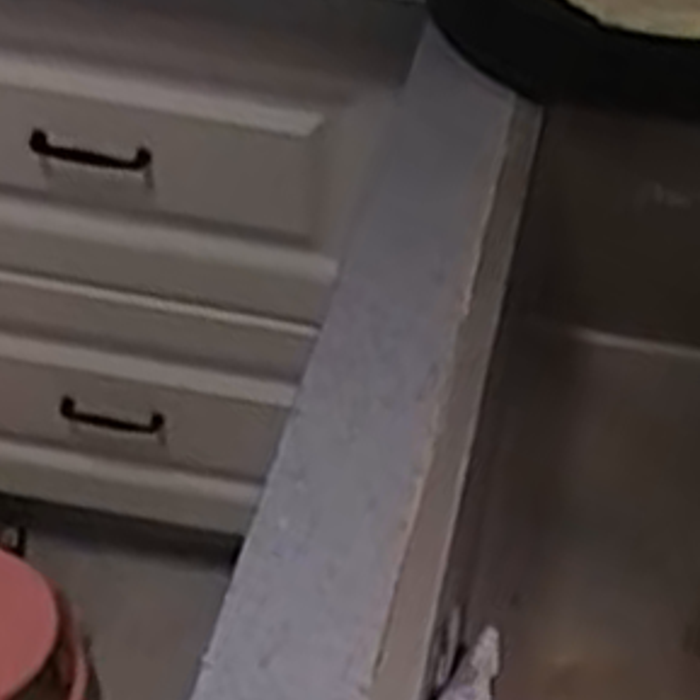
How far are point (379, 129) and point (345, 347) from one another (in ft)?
1.395

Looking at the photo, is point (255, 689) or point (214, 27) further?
point (214, 27)

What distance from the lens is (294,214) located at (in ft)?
4.598

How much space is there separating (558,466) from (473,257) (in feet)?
0.815

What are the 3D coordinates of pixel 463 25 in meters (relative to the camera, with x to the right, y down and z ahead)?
(0.088, -0.246, 1.208)

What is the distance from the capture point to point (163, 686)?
68.63 inches

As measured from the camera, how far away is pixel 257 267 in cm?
145.2

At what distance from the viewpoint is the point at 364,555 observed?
792 millimetres

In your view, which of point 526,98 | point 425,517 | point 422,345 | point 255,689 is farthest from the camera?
point 526,98

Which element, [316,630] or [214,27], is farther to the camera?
[214,27]

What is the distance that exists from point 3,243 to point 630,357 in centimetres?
64.4

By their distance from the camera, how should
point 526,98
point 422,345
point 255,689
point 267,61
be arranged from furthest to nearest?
1. point 267,61
2. point 526,98
3. point 422,345
4. point 255,689

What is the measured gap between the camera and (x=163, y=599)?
173.1 cm

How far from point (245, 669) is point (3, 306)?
90.2 cm

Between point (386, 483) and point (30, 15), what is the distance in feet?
2.305

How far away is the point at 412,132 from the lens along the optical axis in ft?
4.171

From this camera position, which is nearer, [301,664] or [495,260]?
[301,664]

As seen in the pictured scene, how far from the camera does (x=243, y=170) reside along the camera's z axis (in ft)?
4.541

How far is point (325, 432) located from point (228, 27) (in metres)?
0.543

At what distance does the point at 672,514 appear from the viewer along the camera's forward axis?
1163 mm

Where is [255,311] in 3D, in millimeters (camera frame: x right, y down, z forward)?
(-88, -35, 1487)

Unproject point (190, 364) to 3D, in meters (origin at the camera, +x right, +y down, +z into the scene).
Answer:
(-0.156, 0.015, 1.560)

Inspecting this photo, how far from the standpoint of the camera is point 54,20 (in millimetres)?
1358
